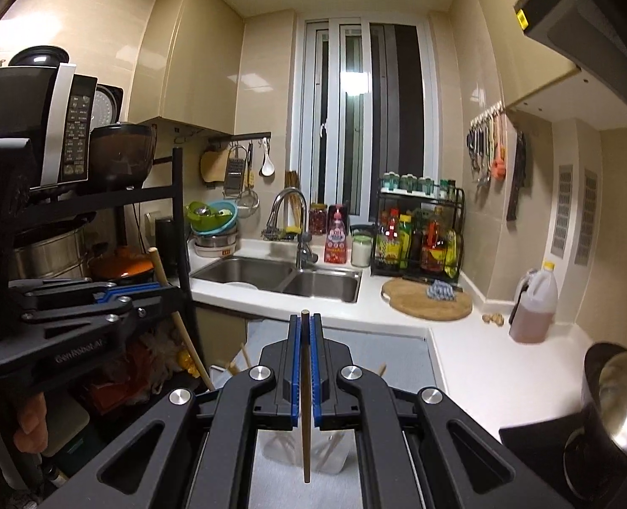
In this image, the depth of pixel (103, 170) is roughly 492 millimeters.
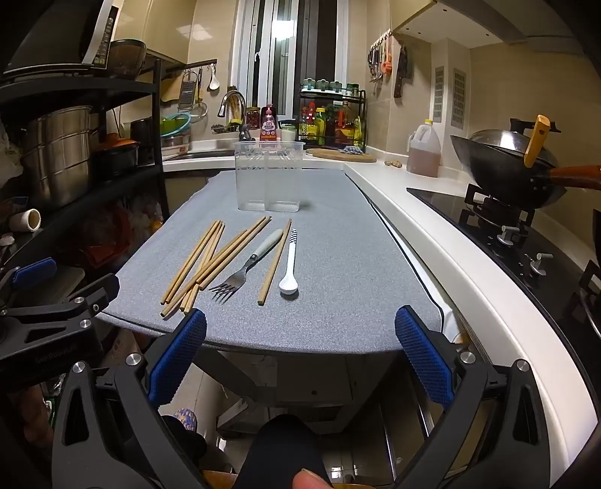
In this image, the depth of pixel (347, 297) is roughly 276 millimeters.
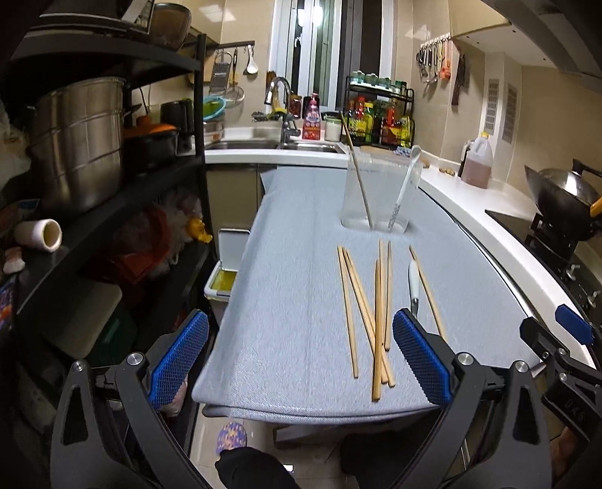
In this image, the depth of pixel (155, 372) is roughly 59 millimeters.
